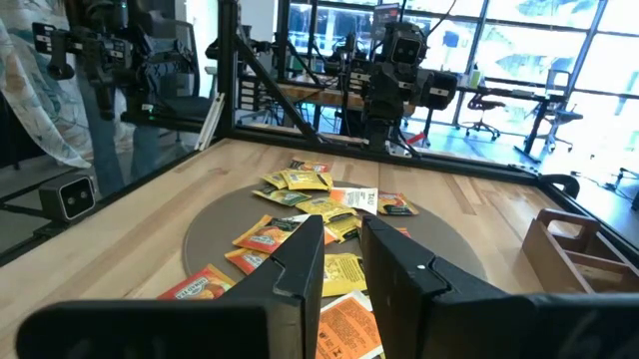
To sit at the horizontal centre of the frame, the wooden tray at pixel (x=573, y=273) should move left.
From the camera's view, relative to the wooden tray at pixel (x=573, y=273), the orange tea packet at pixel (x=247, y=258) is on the left.
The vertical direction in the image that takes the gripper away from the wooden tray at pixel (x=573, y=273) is up.
